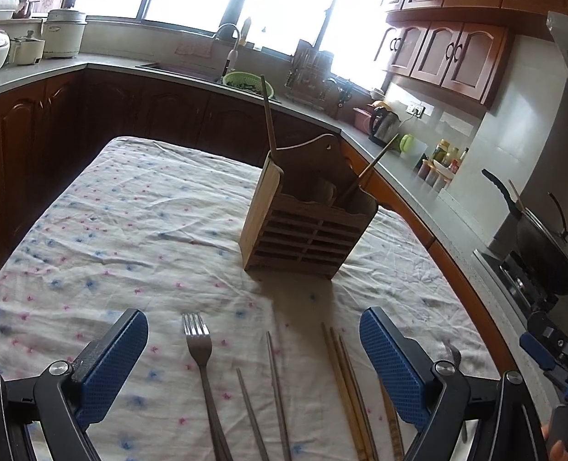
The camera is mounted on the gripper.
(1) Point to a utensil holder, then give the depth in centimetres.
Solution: (301,224), 34.2 centimeters
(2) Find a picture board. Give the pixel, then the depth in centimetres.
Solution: This photo doesn't show any picture board.
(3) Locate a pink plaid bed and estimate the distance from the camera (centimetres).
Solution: The camera can't see the pink plaid bed from here.
